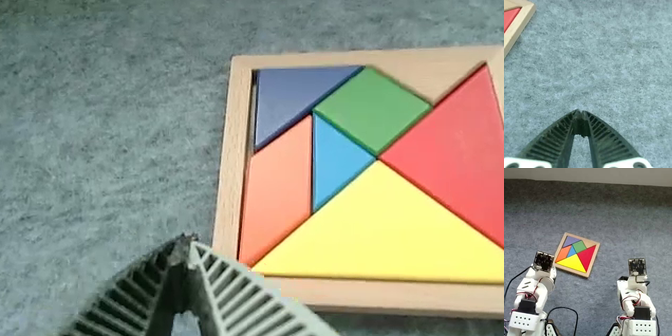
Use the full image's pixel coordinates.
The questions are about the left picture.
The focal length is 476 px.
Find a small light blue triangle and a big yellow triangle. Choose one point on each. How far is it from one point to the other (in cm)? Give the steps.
Small light blue triangle: pixel (335, 161), depth ≈ 19.1 cm
Big yellow triangle: pixel (393, 237), depth ≈ 16.9 cm
Difference in the image plane ≈ 3.1 cm
Depth difference = 19.1 − 16.9 = 2.2 cm
Total distance = √(difference in the image plane² + depth difference²) = √(3.1² + 2.2²) = 3.8 cm
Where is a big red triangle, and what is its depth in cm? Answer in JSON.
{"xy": [461, 167], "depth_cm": 17.9}
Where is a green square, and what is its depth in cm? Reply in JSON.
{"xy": [372, 107], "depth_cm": 20.0}
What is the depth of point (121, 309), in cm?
9.7
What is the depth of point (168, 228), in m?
0.20
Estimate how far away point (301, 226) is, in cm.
17.8
